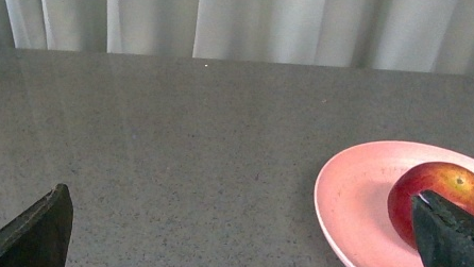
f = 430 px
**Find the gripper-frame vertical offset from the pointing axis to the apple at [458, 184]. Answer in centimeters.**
In the tool frame, the vertical correction needed to align with the apple at [458, 184] is 15.9 cm down.

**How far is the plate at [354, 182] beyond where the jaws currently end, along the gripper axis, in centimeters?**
Roughly 28.0 cm ahead of the tips.

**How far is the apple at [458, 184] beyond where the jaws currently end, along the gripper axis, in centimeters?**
Roughly 19.8 cm ahead of the tips.

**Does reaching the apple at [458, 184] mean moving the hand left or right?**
Confirmed: right.

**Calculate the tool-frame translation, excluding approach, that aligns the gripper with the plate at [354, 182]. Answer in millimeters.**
Go 159 mm to the right and 223 mm down.

